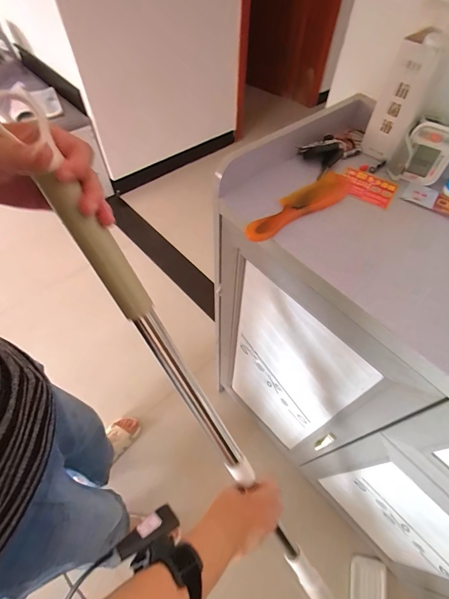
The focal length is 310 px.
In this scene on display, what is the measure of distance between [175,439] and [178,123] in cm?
150.0

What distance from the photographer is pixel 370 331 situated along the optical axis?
0.363m

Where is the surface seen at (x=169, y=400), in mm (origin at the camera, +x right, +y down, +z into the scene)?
(-208, 391, 1183)

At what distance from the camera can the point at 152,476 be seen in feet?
3.502

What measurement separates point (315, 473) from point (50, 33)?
2109 mm

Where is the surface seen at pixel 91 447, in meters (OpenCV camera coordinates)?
(-0.335, 0.380, 0.793)

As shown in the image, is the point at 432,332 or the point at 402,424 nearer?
the point at 432,332

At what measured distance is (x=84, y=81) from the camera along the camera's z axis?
148.9 centimetres

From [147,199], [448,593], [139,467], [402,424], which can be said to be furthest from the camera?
[147,199]

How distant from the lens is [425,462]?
16.42 inches

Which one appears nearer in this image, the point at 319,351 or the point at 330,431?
the point at 319,351

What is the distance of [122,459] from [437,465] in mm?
1008

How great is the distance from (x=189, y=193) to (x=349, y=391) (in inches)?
64.89

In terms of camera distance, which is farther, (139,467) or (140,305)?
(139,467)

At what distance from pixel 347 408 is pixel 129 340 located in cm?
92.2

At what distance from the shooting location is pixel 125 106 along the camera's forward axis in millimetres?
1530

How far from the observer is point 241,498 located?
0.405 meters

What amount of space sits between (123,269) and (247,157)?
25.5 centimetres

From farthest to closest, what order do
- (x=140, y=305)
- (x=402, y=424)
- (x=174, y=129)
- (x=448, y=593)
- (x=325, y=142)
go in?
(x=174, y=129)
(x=448, y=593)
(x=325, y=142)
(x=402, y=424)
(x=140, y=305)

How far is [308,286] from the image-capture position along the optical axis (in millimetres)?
414

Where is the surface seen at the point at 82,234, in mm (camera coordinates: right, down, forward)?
(-125, -57, 287)

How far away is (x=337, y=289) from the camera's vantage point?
0.373 m

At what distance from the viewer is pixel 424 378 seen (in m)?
0.334
